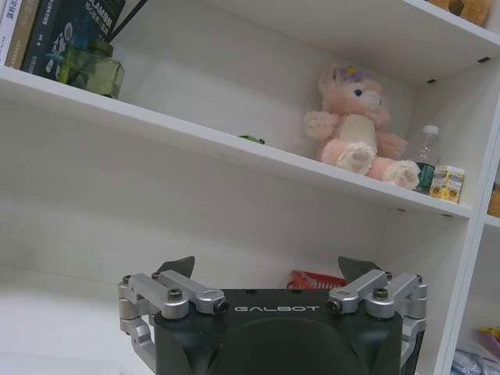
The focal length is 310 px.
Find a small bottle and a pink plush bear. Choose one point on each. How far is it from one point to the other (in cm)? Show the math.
Small bottle: pixel (426, 158), depth ≈ 69.1 cm
Pink plush bear: pixel (353, 119), depth ≈ 66.4 cm
Difference in the image plane ≈ 19.2 cm
Depth difference = 69.1 - 66.4 = 2.7 cm
Distance = √(difference in the image plane² + depth difference²) = √(19.2² + 2.7²) = 19.4 cm
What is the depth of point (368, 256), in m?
0.82
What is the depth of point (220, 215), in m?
0.73
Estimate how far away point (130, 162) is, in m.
0.68
